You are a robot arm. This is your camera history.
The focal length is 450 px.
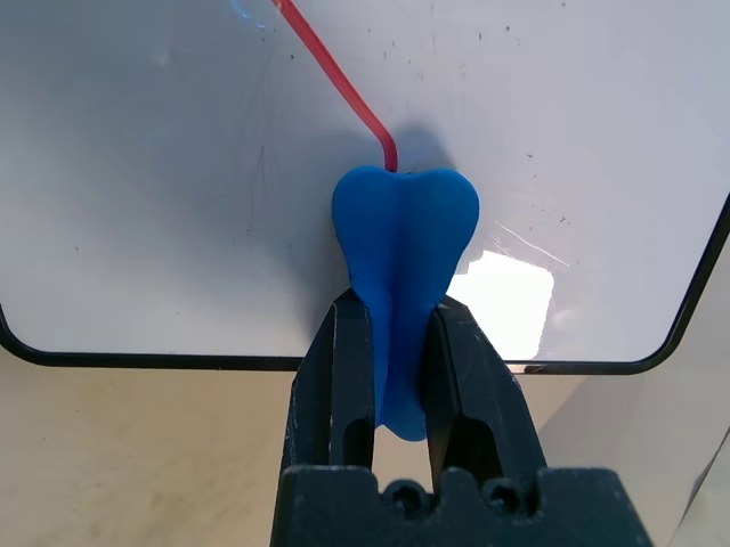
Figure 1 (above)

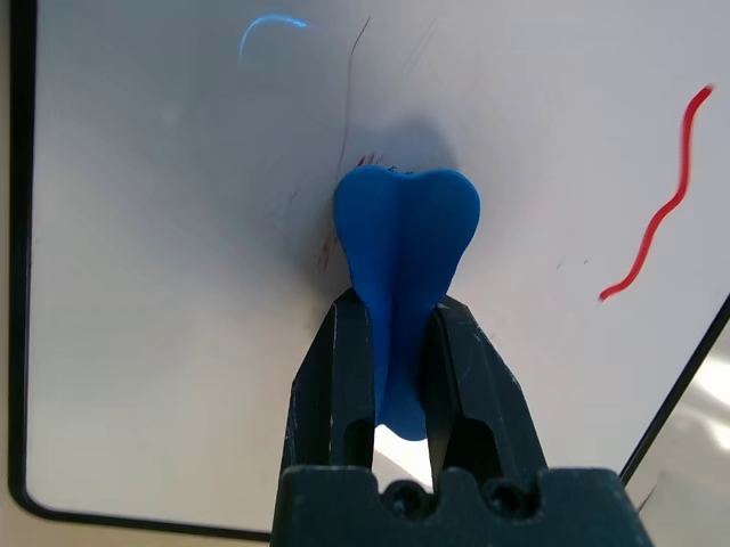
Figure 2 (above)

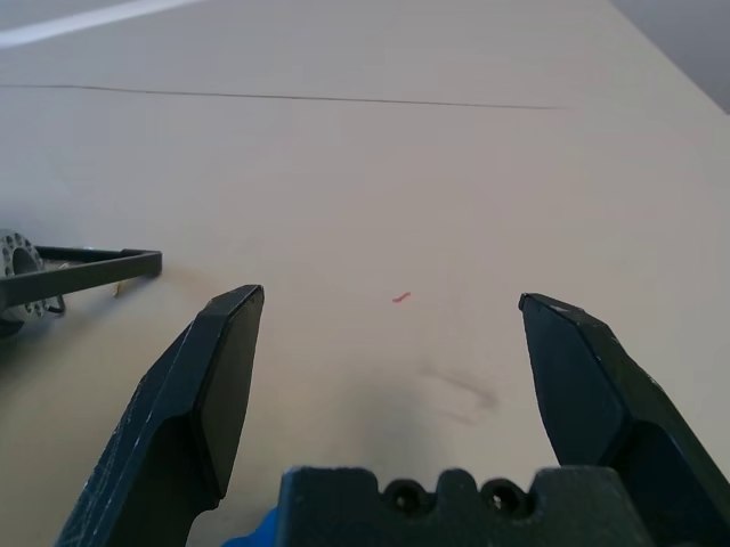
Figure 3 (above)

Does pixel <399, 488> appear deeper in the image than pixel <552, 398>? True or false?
false
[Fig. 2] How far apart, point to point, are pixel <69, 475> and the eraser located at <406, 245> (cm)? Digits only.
12.7
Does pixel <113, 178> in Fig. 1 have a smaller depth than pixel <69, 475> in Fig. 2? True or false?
true
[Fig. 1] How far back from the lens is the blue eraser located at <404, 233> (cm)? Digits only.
10.5
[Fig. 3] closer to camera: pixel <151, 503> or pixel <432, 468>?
pixel <151, 503>
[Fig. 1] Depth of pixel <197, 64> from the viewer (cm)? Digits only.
10.0
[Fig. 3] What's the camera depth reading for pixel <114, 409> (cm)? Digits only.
17.5
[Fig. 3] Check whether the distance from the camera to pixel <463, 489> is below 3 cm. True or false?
false
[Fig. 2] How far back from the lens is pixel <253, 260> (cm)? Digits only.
11.9
